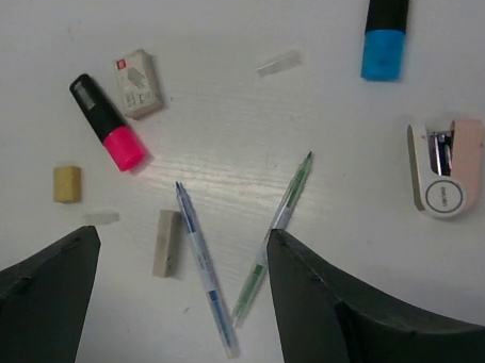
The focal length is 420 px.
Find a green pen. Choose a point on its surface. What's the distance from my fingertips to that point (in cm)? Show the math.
Where the fingertips would meet: pixel (180, 239), depth ≈ 14.9 cm
Green pen: pixel (284, 214), depth ≈ 31.5 cm
Ahead = object depth - fingertip depth = 31.5 - 14.9 = 16.6 cm
Right of the fingertips ≈ 7.1 cm
Down from the fingertips ≈ 0.3 cm
Total distance = sqrt(ahead^2 + right^2 + down^2) = sqrt(16.6^2 + 7.1^2 + 0.3^2) = 18.1 cm
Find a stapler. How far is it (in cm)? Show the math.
Position in the image: (445, 157)
Opposite edges: (446, 131), (446, 217)
Span in pixels = 217 - 131 = 86 px
True span ≈ 5.6 cm
Distance = focal length * true span / span in pixels = 420 * 5.6 / 86 = 27.3 cm
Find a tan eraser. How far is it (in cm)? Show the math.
Position in the image: (67, 175)
Opposite edges: (67, 166), (67, 202)
Span in pixels = 202 - 166 = 36 px
True span ≈ 3.3 cm
Distance = focal length * true span / span in pixels = 420 * 3.3 / 36 = 38.5 cm
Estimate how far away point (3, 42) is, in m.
0.45
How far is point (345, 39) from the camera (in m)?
0.32
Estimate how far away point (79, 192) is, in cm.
38.9
